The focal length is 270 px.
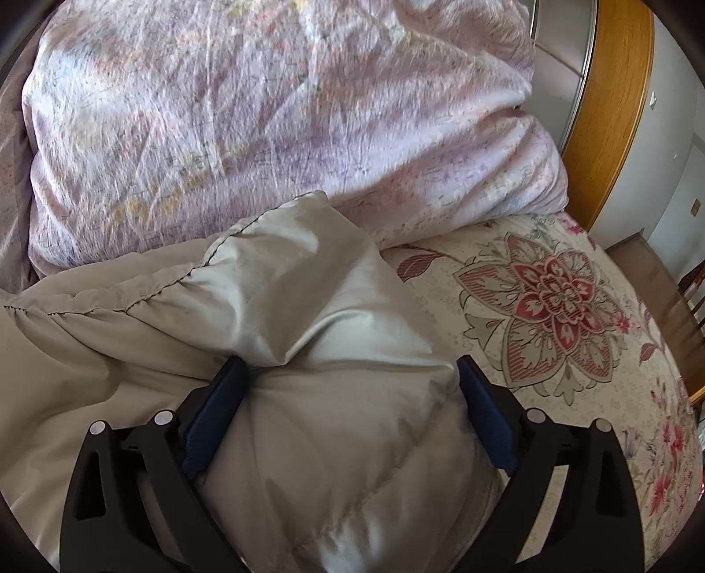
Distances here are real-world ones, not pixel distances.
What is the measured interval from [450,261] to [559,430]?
0.15m

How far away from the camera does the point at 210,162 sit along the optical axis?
0.13 metres

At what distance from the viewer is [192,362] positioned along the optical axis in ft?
0.33

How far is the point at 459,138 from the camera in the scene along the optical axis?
0.15 m

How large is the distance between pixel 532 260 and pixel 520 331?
84 mm

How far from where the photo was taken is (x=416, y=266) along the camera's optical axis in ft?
0.60

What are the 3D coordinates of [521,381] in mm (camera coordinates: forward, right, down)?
(130, 100, 56)

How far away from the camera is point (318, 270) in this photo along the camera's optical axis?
11.1cm

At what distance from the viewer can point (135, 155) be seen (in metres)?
0.11

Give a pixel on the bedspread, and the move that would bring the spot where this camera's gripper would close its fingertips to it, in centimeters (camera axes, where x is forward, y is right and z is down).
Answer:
(551, 309), offset (3.7, 15.1, -1.9)

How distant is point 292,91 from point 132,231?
13.2 cm

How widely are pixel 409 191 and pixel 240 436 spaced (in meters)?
0.16

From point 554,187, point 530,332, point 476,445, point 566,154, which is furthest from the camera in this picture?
point 566,154

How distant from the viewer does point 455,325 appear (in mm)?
155

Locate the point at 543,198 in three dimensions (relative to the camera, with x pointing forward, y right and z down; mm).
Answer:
(218, 198, -91)

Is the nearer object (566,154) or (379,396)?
(379,396)

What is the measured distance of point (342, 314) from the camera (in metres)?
0.10

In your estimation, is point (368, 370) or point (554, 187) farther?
point (554, 187)
